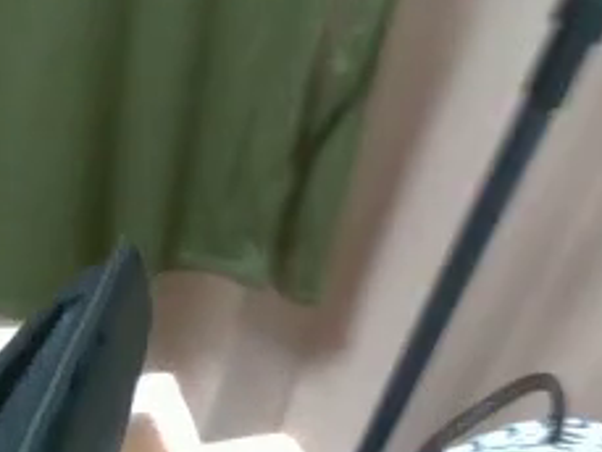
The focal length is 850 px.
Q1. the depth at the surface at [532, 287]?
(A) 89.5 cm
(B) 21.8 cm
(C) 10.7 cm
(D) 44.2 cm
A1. (A) 89.5 cm

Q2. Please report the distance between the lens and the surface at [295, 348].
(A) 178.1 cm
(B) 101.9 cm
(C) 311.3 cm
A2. (B) 101.9 cm

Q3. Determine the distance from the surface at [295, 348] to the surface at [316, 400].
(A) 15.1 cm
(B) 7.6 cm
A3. (B) 7.6 cm

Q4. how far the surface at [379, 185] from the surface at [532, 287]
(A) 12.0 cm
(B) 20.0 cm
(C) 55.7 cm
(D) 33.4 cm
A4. (B) 20.0 cm

